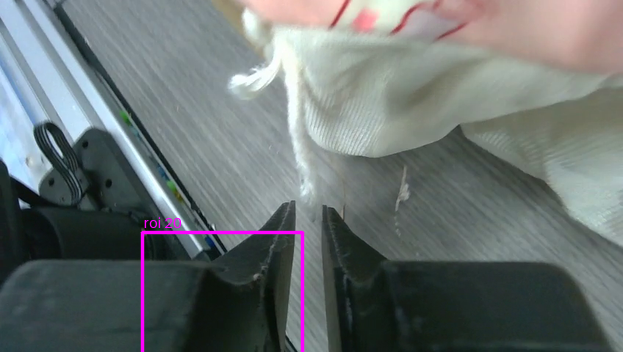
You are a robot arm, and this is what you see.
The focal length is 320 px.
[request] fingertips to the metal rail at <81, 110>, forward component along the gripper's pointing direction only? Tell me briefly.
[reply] That'd be 119 mm.
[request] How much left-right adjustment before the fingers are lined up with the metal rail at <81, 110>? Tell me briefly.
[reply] Around 183 mm left.
